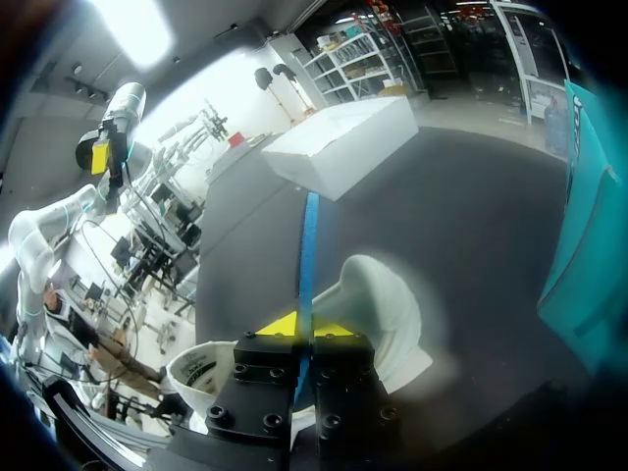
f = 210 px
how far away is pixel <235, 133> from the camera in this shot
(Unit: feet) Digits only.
11.4
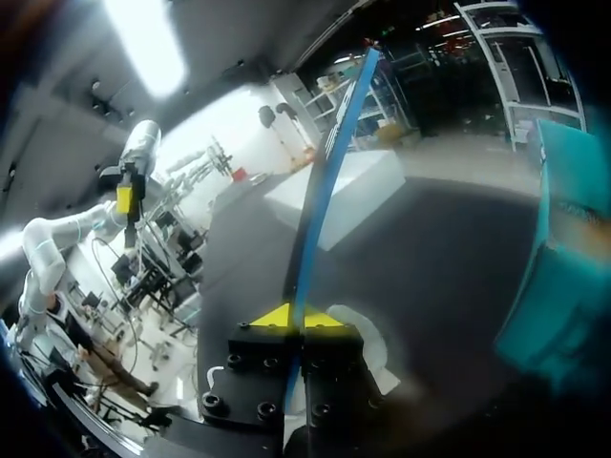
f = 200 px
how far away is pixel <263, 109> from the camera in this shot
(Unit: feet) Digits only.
13.2
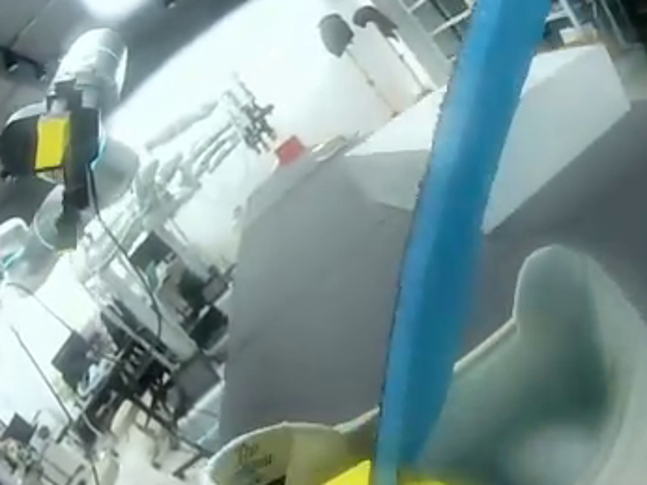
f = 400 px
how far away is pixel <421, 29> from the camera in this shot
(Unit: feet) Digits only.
14.7
